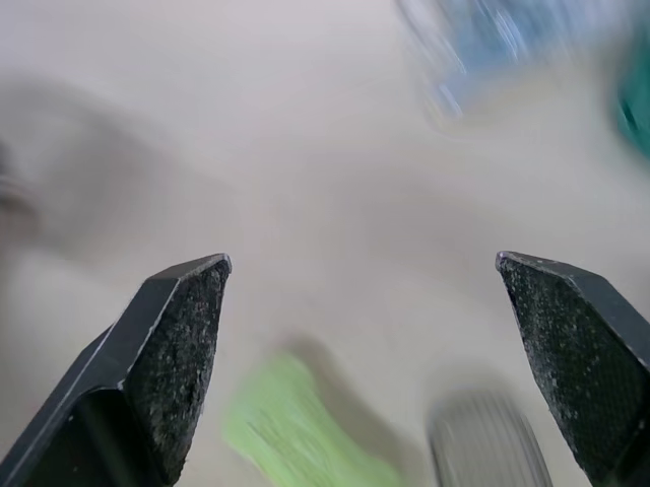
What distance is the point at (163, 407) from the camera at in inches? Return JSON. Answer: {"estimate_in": 2.5}
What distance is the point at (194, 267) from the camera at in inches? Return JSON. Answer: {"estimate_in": 3.4}
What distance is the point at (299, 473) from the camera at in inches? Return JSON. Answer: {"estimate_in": 6.9}
